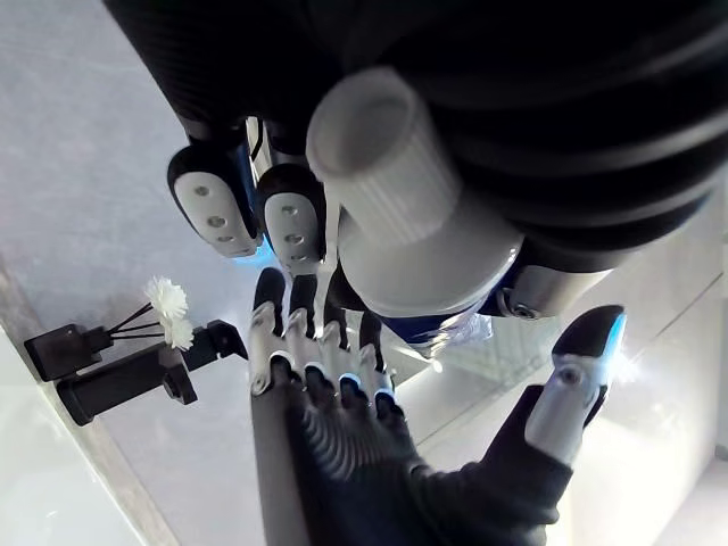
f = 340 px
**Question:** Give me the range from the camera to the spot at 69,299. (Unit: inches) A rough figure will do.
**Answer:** 14 inches.

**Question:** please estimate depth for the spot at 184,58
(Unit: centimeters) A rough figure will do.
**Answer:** 6 centimeters.

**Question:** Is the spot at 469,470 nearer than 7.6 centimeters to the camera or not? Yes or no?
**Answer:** No.

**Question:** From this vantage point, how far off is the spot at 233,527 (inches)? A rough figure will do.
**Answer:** 18 inches.

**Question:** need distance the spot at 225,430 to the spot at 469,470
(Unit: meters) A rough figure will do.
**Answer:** 0.42 meters.

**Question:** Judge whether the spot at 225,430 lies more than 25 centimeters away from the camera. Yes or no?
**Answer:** Yes.

